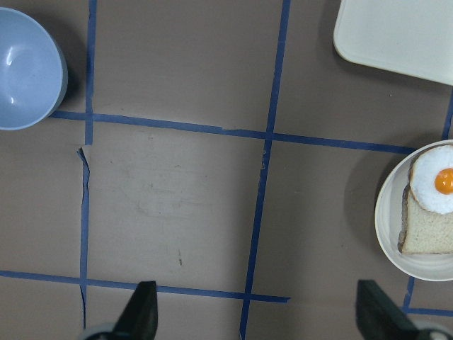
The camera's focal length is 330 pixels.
Query: On which side of the bread seen at x=427, y=231, left or right as the camera sees it, should a brace go so it doesn't tip when the gripper pushes it sideways?
Result: right
Query: Starting from the middle of the photo, should the arm slide right or left to avoid the bread seen at x=427, y=231?
Result: left
